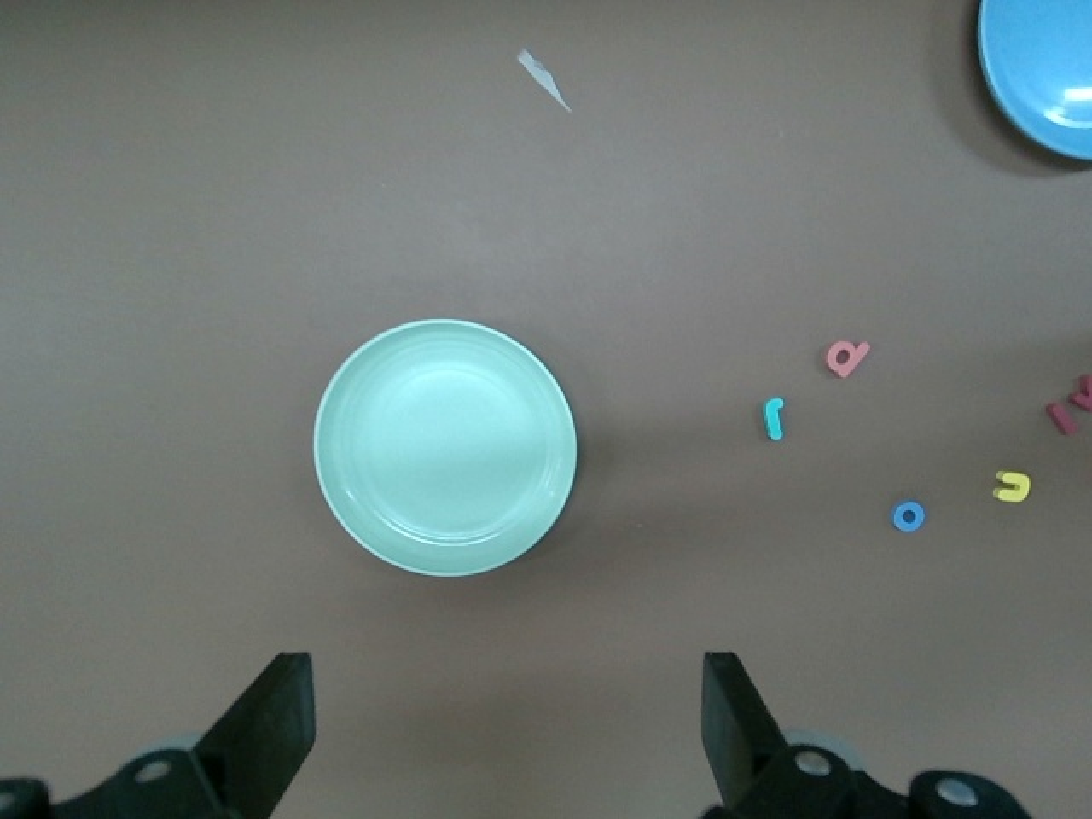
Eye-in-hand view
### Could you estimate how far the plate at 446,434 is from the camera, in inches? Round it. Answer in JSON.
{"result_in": 20}

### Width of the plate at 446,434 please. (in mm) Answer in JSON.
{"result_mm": 196}

